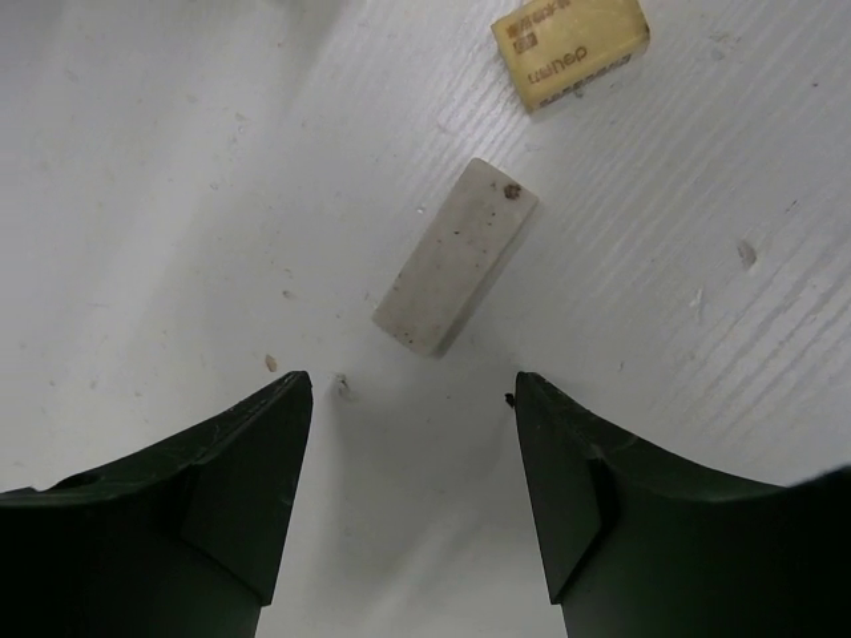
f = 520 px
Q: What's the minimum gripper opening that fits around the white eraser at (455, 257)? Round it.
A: 1 in
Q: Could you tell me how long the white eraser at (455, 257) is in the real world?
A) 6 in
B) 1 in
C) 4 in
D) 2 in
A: D
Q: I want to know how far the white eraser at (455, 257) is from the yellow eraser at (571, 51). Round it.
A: 2 in
